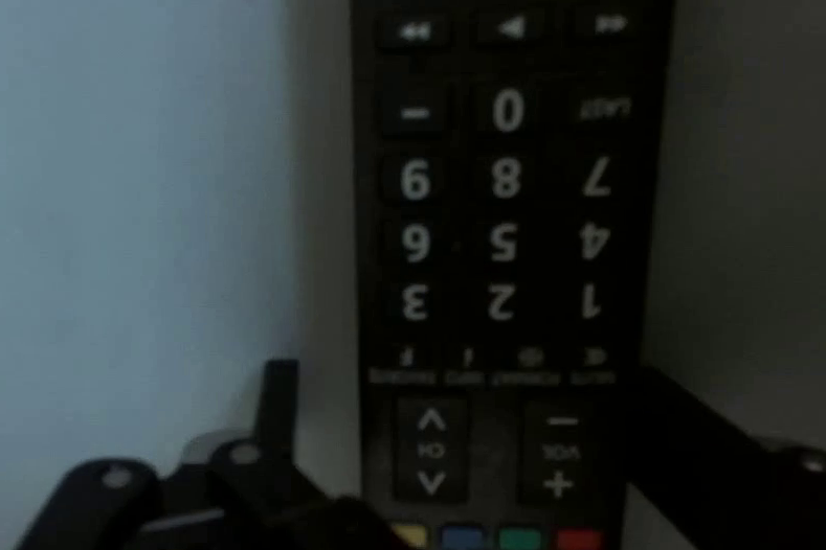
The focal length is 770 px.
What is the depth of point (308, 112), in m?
0.15
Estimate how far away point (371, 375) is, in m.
0.13
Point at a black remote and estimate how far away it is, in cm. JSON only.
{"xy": [510, 27], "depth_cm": 11.4}
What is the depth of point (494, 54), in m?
0.12
